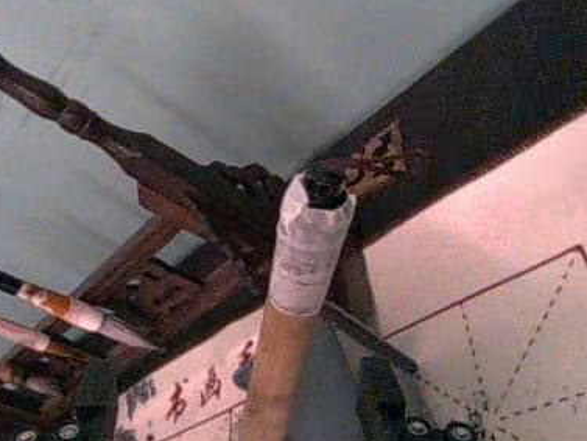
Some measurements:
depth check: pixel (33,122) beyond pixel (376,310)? yes
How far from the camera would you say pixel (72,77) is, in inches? 13.6
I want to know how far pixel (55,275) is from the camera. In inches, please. 19.8
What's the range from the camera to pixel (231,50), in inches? 13.3
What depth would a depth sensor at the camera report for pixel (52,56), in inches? 13.2
